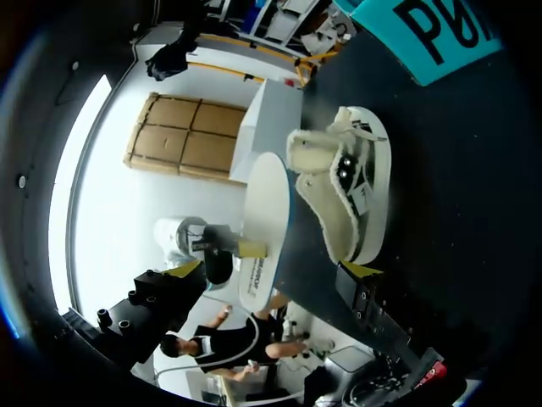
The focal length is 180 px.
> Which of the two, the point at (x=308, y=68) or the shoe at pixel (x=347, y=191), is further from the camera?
point at (x=308, y=68)
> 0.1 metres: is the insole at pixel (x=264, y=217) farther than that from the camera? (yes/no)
Yes
